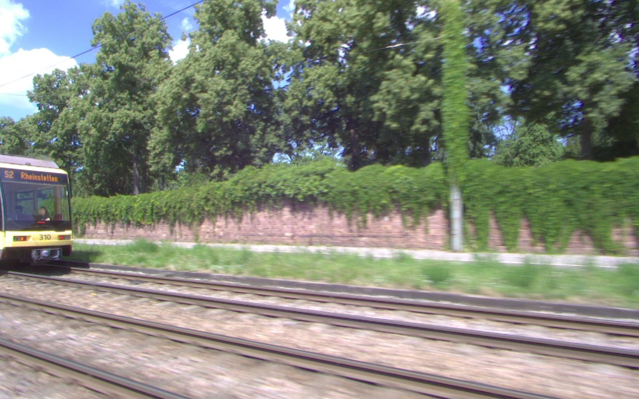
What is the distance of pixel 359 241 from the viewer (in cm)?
1650

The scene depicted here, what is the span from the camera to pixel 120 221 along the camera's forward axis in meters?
25.9

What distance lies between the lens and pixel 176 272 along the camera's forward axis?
10687 millimetres

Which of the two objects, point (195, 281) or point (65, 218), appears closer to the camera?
point (195, 281)

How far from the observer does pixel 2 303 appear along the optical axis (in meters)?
7.41

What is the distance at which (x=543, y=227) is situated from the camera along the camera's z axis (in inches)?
509

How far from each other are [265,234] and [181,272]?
868 cm

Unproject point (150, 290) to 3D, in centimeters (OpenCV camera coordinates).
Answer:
(-384, 199, 897)

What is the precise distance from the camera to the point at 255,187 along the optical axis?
18988mm

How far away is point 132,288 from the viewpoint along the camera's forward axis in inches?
317

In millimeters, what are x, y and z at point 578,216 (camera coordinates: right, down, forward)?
(7655, 507, 12500)

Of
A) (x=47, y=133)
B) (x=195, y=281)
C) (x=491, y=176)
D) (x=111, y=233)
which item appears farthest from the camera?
(x=47, y=133)

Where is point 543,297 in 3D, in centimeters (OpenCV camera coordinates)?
(365, 156, 681)

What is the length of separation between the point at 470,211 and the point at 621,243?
13.6ft

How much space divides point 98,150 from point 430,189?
2681 cm

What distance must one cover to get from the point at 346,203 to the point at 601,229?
8.34m

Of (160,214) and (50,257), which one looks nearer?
(50,257)

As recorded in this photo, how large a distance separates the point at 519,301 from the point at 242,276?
5957 millimetres

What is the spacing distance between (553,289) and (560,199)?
21.8 ft

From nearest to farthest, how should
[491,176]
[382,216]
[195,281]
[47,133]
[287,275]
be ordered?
1. [287,275]
2. [195,281]
3. [491,176]
4. [382,216]
5. [47,133]

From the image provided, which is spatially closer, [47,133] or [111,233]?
[111,233]

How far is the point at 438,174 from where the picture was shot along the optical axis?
48.0 feet

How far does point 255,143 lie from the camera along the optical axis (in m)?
23.7
